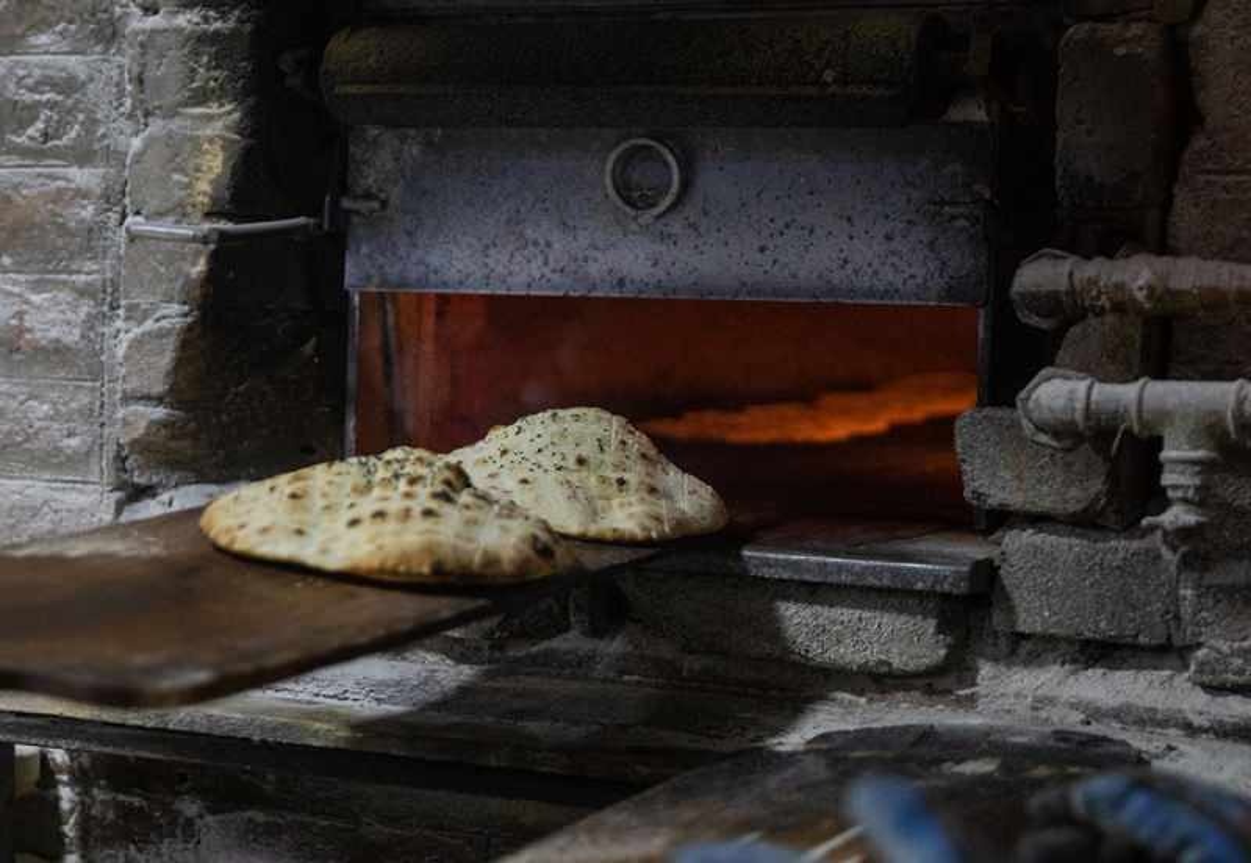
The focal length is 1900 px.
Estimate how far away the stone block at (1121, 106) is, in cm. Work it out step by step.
Edge pixels: (1116, 23), (1112, 211)
True span: about 25.0 cm
Span in pixels = sqrt((1116 - 1112)^2 + (211 - 23)^2) = 188 px
Distance = focal length * true span / span in pixels = 1900 * 25.0 / 188 = 252.7 cm
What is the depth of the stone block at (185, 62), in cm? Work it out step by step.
Edge pixels: (133, 62), (251, 62)
True span: about 18.8 cm
Span in pixels = 251 - 133 = 118 px
Distance = focal length * true span / span in pixels = 1900 * 18.8 / 118 = 302.7 cm
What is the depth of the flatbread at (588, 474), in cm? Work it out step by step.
Edge pixels: (449, 453), (727, 518)
True span: about 40.9 cm
Span in pixels = sqrt((727 - 449)^2 + (518 - 453)^2) = 285 px
Distance = focal length * true span / span in pixels = 1900 * 40.9 / 285 = 272.7 cm
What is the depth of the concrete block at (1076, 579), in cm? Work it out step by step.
Edge pixels: (997, 574), (1176, 592)
True span: about 24.3 cm
Span in pixels = sqrt((1176 - 997)^2 + (592 - 574)^2) = 180 px
Distance = focal length * true span / span in pixels = 1900 * 24.3 / 180 = 256.5 cm
